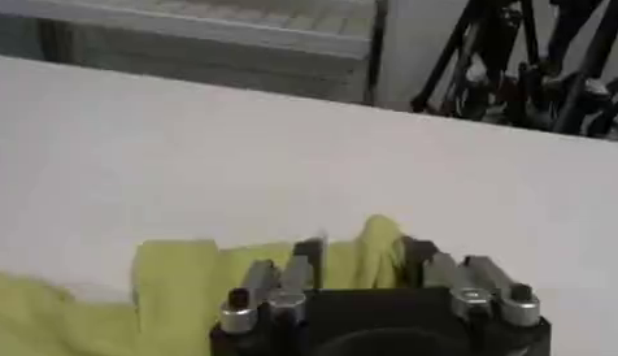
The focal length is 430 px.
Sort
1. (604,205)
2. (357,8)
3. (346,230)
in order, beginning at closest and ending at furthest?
(346,230)
(604,205)
(357,8)

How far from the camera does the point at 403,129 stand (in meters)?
0.353

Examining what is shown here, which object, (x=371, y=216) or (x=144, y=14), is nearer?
(x=371, y=216)

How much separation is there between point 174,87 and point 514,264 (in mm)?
303

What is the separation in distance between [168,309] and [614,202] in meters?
0.296

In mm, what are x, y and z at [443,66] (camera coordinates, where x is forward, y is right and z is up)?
(1109, 360, 297)

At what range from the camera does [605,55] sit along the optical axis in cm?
86.8

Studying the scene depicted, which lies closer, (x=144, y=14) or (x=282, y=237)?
(x=282, y=237)

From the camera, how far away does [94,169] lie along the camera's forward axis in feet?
0.904

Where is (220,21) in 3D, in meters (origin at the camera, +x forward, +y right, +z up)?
(0.788, -0.159, 0.283)

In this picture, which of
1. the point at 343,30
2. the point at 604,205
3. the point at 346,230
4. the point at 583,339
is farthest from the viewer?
the point at 343,30

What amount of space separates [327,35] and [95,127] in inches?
20.56

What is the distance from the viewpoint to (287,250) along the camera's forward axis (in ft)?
0.749

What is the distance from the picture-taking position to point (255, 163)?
0.967 ft

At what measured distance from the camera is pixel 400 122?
361mm

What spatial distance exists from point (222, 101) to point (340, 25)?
20.24 inches

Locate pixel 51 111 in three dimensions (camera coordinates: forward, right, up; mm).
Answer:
(332, -187, 49)

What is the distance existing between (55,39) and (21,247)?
4.202ft

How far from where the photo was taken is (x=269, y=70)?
47.80 inches

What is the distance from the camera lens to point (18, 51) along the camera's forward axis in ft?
4.025

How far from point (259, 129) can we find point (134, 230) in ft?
0.425

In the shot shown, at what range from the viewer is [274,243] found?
232mm

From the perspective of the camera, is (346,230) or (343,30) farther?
(343,30)
